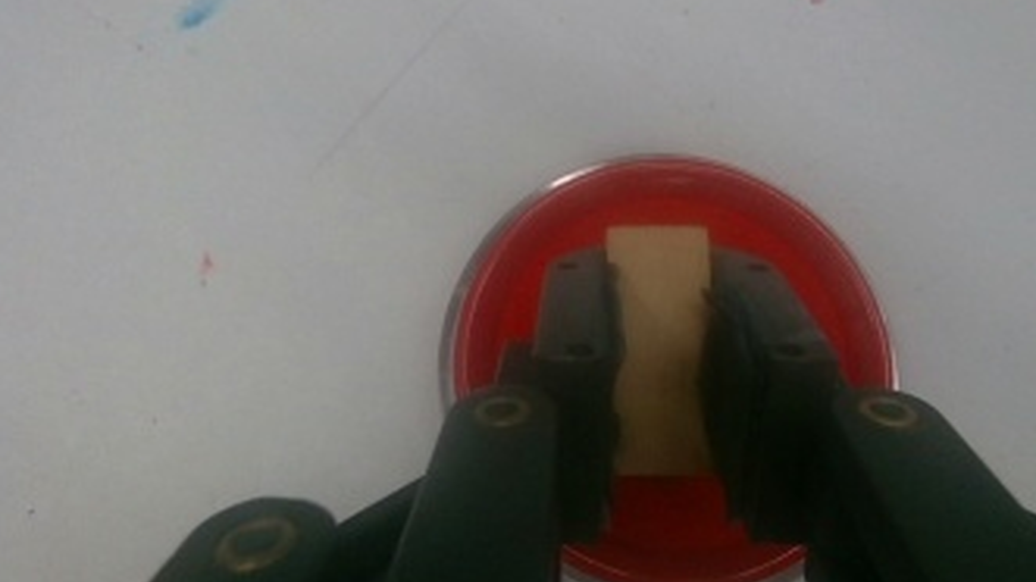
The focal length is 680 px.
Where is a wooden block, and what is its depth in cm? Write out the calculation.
Pixel: (658, 255)
Edges: (658, 226), (658, 474)
Size in the image = 474 - 226 = 248 px
True size ≈ 3.4 cm
Distance = focal length · true size / size in the image = 680 · 3.4 / 248 = 9.3 cm
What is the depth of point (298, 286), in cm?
13.2
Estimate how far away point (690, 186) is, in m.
0.127
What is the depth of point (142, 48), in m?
0.145
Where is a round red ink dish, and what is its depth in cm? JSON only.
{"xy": [671, 549], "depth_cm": 10.8}
